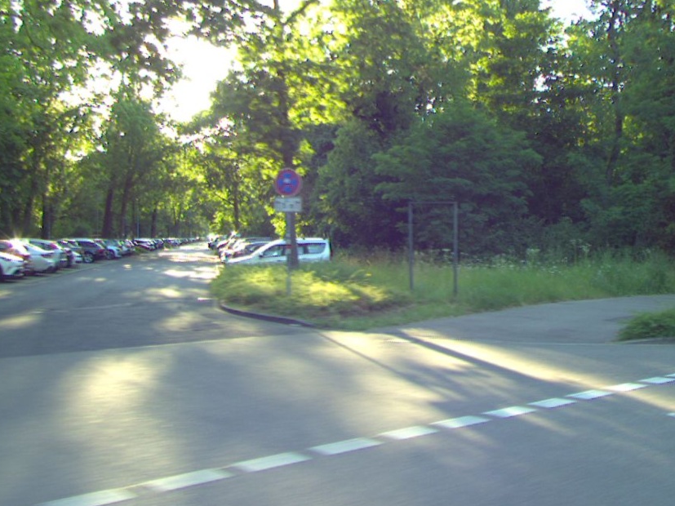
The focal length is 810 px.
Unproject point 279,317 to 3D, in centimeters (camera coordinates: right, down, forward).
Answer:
(-118, 126, 1656)

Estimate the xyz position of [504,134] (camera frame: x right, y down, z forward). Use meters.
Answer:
(6.48, -4.47, 31.63)

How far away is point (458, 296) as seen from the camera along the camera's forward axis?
1843 centimetres

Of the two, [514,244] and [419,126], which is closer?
[514,244]

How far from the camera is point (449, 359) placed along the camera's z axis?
10.9 m

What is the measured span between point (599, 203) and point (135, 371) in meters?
22.5

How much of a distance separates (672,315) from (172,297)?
45.1ft

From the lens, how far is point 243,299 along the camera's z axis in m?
19.3

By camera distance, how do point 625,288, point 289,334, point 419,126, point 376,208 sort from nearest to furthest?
point 289,334
point 625,288
point 419,126
point 376,208

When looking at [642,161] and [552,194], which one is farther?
[552,194]

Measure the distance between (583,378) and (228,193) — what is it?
64.3 m

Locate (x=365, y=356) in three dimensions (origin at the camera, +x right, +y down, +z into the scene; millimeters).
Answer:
(374, 1344, 11057)

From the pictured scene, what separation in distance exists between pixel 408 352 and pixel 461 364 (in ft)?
3.96

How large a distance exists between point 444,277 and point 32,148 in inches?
1841

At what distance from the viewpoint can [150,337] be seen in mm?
13142

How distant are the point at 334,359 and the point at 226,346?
6.73 ft

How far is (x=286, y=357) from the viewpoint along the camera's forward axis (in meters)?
10.8

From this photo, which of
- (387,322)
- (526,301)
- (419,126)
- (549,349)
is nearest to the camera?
(549,349)

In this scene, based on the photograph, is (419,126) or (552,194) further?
(552,194)

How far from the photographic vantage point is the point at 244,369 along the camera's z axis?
379 inches

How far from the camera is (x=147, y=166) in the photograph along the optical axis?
71.3 m

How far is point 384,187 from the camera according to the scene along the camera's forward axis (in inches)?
1299

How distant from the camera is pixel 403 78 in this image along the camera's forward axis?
112ft
